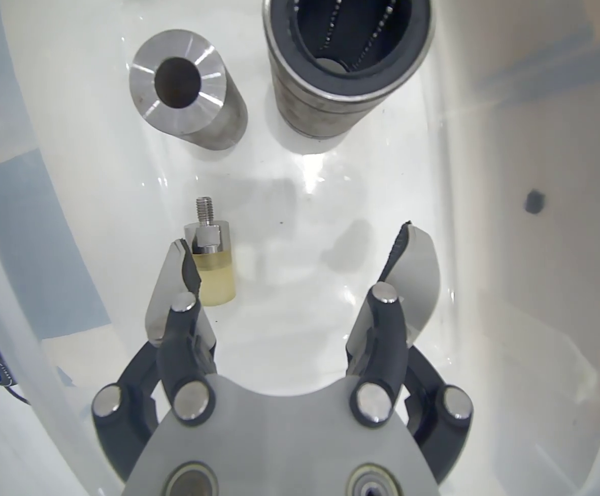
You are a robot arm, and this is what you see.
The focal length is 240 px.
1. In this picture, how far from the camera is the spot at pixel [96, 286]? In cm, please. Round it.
16
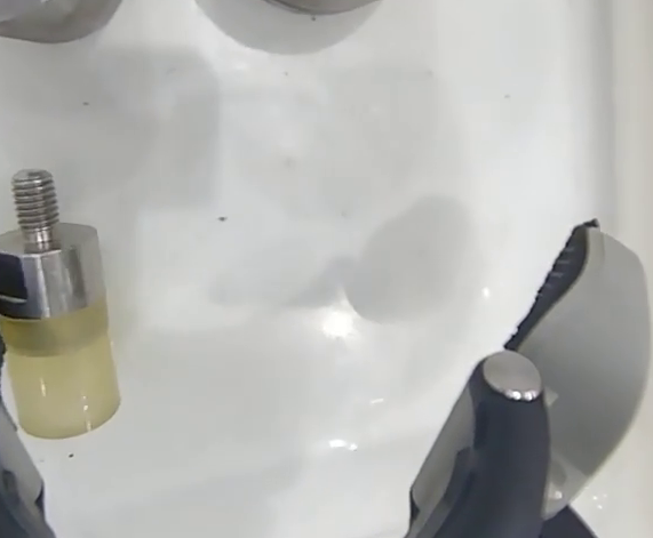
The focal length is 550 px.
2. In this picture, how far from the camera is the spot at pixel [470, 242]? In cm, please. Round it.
15
